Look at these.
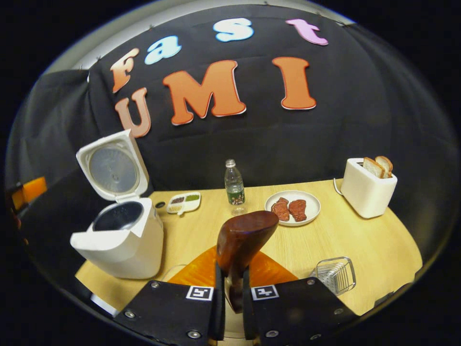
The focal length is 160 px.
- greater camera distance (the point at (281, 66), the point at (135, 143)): The point at (281, 66)
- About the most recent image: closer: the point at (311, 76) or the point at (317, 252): The point at (317, 252)
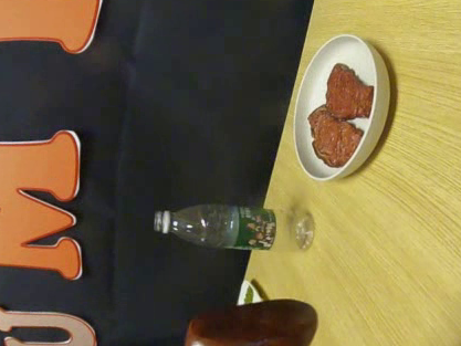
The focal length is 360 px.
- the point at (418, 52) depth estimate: 30 centimeters
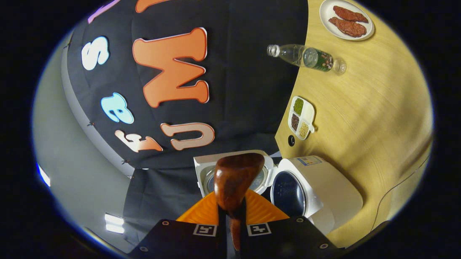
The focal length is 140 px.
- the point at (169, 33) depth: 32 centimeters
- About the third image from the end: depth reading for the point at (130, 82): 56 centimeters
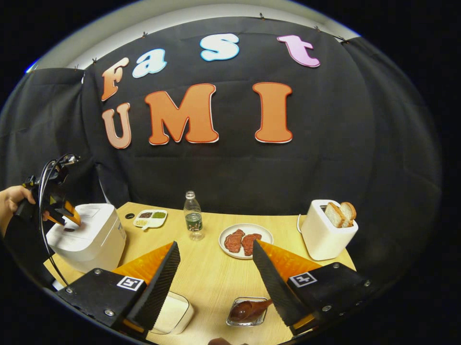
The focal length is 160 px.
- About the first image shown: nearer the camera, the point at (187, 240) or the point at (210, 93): The point at (187, 240)
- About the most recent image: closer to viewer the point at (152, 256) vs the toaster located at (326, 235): The point at (152, 256)
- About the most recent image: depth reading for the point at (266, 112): 56 centimeters
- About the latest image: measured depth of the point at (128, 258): 36 centimeters
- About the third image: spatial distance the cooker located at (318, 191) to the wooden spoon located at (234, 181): 23 centimeters
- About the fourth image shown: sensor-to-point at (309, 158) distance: 59 centimeters
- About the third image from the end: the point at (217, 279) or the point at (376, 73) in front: The point at (376, 73)
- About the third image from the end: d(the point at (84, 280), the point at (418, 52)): 77 centimeters
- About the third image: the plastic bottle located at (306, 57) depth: 22 centimeters
